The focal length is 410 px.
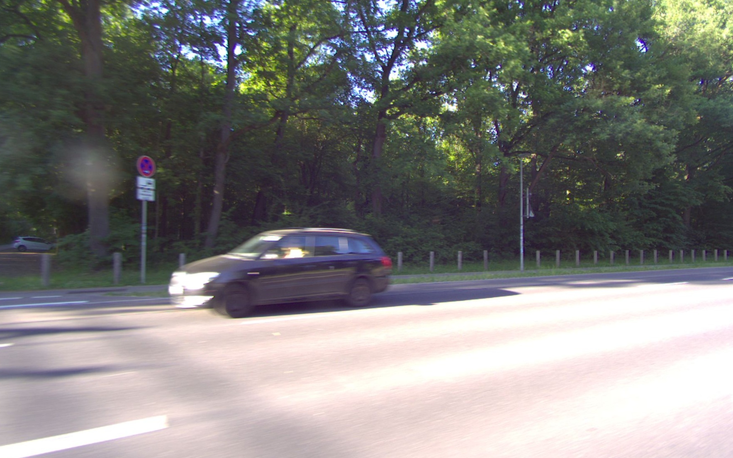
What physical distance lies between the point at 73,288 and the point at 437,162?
11.8 meters

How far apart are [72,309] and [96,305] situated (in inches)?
16.4

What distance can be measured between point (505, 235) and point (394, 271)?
59.7 ft

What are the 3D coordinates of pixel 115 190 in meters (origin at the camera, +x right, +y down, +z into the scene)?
(-13.55, -1.99, 21.92)

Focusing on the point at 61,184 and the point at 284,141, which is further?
the point at 284,141

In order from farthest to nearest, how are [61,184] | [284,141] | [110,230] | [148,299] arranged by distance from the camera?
[284,141] → [61,184] → [110,230] → [148,299]

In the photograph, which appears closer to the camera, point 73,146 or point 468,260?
point 73,146

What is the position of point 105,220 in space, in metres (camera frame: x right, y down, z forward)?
(-9.35, -0.31, 14.53)

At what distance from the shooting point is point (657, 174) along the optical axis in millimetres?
35407

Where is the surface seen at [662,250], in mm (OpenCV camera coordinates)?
(22352, 1560, 31018)

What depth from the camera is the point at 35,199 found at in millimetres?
19996

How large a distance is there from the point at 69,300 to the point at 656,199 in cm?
3595

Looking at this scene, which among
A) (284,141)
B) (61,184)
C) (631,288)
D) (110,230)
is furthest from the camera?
(284,141)

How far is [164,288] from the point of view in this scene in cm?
945

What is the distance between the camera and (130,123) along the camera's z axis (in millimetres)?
12622

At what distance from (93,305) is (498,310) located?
24.6 feet

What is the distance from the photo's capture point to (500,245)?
2623cm

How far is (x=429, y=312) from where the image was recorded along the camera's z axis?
751 centimetres

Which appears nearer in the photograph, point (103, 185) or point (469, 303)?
point (469, 303)

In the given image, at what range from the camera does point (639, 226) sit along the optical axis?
30.1 m

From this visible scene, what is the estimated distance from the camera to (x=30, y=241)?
40117 millimetres

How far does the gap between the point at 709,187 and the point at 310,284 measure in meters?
34.8

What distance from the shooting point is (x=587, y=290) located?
10.5 m
